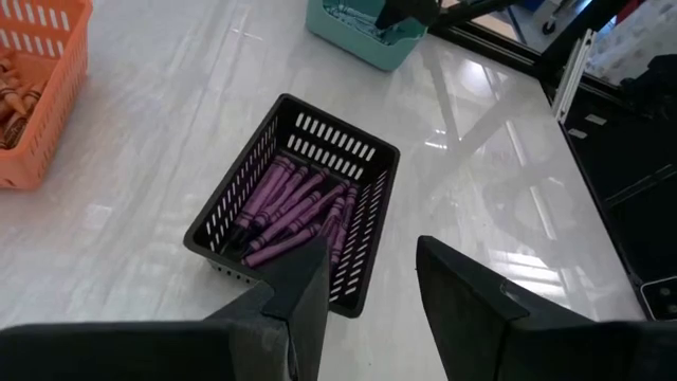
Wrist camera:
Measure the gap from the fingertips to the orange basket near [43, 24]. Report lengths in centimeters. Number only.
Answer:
32.7
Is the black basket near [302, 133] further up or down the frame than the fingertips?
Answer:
up
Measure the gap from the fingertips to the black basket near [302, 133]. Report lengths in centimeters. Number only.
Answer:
21.8
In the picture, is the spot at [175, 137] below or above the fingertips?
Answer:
above
